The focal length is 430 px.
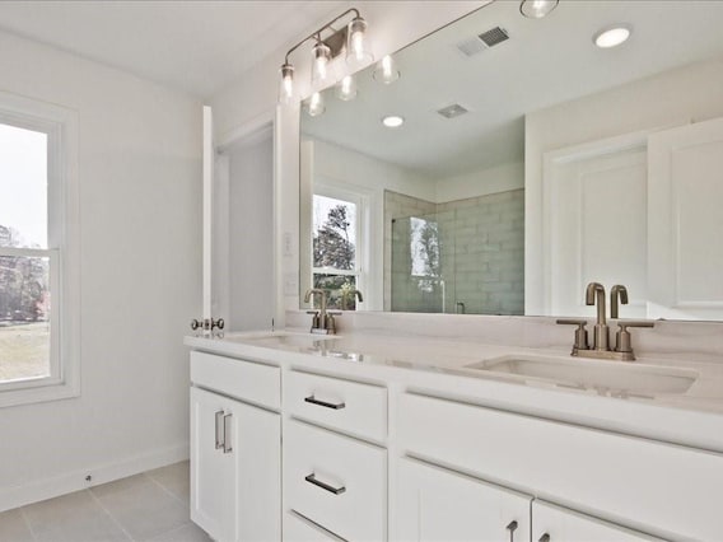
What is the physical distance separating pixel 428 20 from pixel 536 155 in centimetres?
75

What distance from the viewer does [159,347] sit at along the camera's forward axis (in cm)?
279

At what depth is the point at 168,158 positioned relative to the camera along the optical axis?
9.44 feet

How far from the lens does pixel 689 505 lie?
2.19 feet

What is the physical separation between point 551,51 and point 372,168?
2.77ft

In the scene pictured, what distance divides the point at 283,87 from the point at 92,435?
2.25 m

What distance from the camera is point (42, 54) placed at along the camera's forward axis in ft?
7.80

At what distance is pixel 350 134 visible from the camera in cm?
210

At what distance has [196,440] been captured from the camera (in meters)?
1.79

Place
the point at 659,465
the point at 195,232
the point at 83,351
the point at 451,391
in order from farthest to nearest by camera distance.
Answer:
the point at 195,232, the point at 83,351, the point at 451,391, the point at 659,465

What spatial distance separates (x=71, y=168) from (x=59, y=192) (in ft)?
0.51

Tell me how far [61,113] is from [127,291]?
108cm

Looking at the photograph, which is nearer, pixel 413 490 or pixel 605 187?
pixel 413 490

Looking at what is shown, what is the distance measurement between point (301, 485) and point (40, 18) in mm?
2528

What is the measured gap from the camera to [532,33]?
4.89ft

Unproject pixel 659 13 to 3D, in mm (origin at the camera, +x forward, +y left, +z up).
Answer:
(1246, -854, 738)

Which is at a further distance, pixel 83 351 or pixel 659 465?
pixel 83 351

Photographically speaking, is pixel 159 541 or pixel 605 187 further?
pixel 159 541

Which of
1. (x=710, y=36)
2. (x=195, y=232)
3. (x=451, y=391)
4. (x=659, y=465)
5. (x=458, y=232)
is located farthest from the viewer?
(x=195, y=232)

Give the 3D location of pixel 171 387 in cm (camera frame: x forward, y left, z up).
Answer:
(283, 126, -77)

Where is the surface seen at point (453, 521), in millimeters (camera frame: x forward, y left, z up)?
(934, -199, -539)

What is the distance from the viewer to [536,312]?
145 cm

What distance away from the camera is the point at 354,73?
6.73 feet
